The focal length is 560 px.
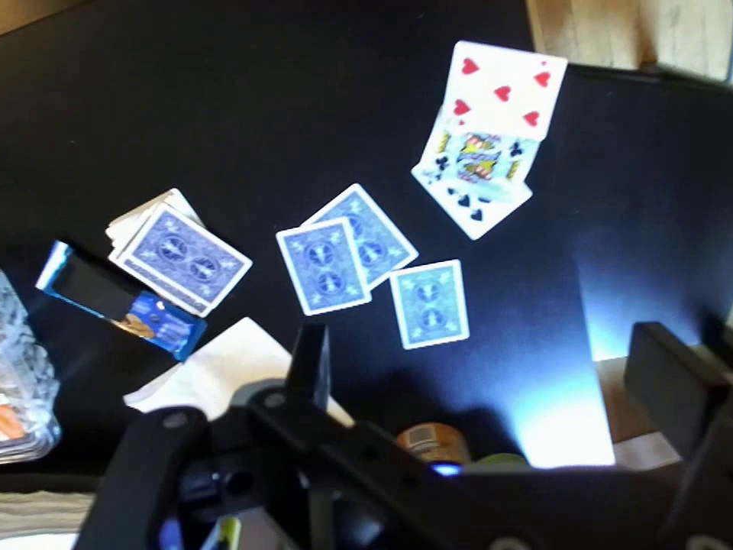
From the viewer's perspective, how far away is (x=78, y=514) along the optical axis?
541 millimetres

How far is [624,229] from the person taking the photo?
0.777 metres

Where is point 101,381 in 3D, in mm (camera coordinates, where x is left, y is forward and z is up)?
(261, 556, -105)

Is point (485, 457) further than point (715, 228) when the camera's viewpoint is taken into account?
No

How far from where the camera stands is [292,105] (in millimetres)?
443

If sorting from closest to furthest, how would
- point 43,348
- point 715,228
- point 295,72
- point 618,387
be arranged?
point 295,72, point 43,348, point 715,228, point 618,387

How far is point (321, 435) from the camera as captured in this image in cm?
9.8

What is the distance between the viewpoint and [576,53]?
3.609 feet

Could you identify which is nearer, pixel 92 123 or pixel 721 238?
pixel 92 123

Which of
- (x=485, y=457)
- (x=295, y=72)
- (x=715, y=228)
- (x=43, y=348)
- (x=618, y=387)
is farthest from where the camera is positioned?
(x=618, y=387)

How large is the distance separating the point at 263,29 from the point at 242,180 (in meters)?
0.118

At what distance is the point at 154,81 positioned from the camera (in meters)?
0.429

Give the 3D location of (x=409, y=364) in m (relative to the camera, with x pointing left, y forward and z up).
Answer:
(-0.044, 0.569, -0.091)

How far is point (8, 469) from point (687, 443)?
2.091 ft

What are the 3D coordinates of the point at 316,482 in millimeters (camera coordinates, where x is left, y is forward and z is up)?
(8, 93, -35)

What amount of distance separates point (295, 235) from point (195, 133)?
11.6 cm

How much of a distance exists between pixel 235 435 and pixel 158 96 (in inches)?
15.24

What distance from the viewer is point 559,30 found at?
3.539 feet

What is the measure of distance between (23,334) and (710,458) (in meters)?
0.556

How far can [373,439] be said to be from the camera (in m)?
0.095

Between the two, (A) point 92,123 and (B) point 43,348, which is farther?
(B) point 43,348

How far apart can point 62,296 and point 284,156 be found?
0.233 metres

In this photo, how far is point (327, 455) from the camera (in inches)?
3.57
